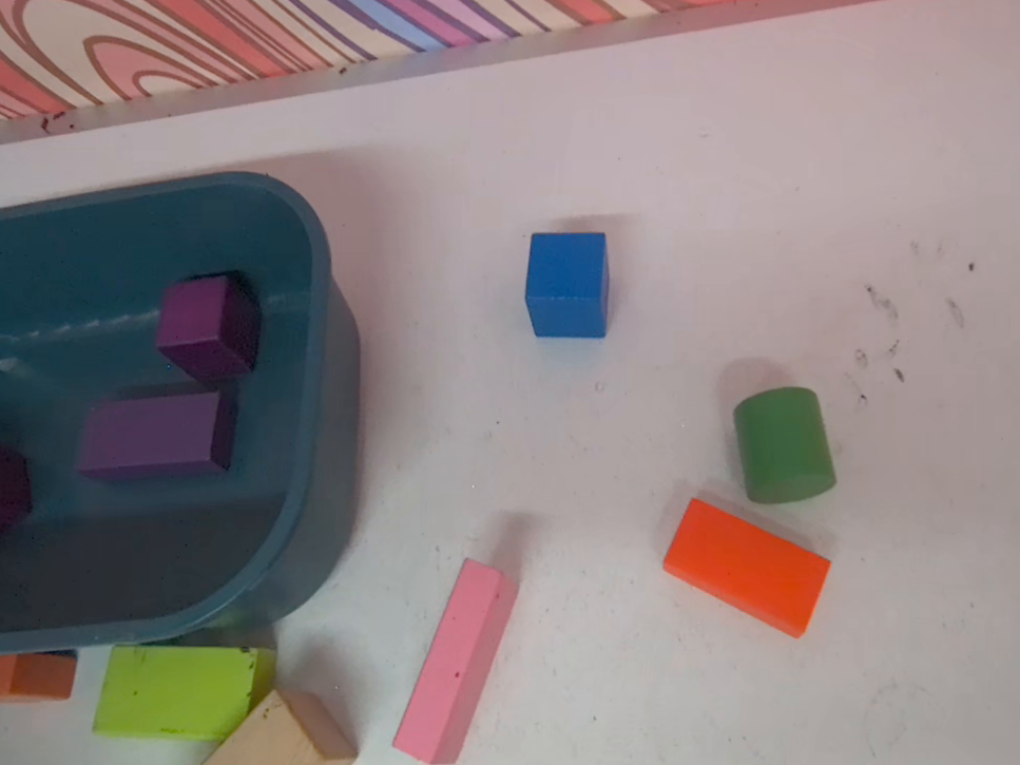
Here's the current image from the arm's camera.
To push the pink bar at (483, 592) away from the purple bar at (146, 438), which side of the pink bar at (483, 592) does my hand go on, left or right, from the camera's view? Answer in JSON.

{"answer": "left"}

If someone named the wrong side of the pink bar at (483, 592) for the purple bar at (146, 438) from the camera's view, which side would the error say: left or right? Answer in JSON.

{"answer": "right"}

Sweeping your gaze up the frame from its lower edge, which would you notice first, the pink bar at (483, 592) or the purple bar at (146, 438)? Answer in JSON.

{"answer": "the pink bar"}

